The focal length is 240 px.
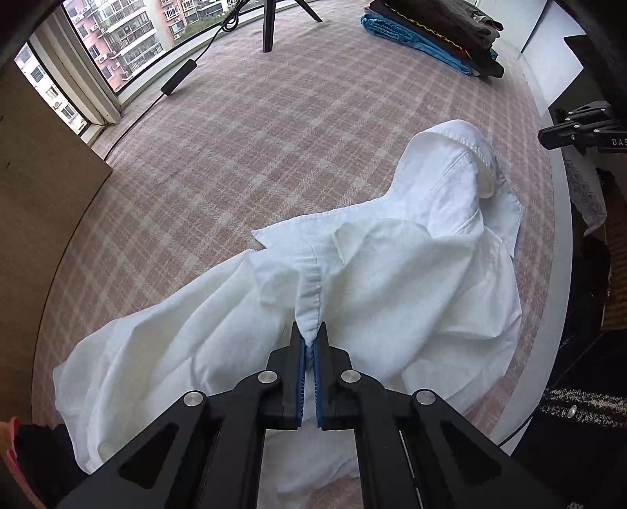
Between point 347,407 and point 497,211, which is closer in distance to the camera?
point 347,407

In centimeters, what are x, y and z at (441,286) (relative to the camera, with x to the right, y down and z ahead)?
(8.8, 1.4, 14.5)

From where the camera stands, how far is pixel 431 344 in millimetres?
142

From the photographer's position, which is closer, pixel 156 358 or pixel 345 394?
pixel 345 394

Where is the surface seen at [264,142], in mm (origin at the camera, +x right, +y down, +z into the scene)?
(-49, -129, 226)

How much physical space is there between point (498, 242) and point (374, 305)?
0.412ft

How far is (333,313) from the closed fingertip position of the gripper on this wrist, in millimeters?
16

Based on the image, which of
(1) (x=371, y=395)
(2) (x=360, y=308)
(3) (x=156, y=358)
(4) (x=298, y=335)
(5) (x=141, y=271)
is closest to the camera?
(1) (x=371, y=395)

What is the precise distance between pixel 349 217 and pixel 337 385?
14.9cm

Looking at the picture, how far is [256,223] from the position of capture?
0.20 m

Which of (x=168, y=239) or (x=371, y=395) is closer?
(x=371, y=395)

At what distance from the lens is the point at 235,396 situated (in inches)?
2.66

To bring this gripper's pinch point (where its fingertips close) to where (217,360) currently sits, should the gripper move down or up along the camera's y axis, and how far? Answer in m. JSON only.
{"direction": "down", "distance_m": 0.028}

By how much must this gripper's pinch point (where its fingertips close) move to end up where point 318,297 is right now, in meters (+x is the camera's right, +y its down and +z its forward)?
(0.004, -0.018, 0.000)

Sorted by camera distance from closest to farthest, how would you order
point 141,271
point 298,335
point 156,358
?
point 298,335
point 156,358
point 141,271

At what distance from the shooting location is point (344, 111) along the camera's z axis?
0.24 m

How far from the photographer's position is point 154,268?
19.6 cm

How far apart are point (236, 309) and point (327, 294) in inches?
2.30

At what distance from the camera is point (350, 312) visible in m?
0.14

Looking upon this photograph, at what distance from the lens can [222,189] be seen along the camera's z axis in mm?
213

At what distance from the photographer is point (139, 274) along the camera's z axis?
0.20m

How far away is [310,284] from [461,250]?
0.365 ft

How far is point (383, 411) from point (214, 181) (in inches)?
9.15

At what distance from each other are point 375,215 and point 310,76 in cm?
23.0

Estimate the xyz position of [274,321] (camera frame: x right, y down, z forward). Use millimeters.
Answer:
(-21, 33, 138)

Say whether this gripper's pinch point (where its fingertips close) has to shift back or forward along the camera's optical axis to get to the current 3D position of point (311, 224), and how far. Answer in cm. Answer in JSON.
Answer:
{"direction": "forward", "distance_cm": 6.9}

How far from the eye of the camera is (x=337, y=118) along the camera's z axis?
0.23 metres
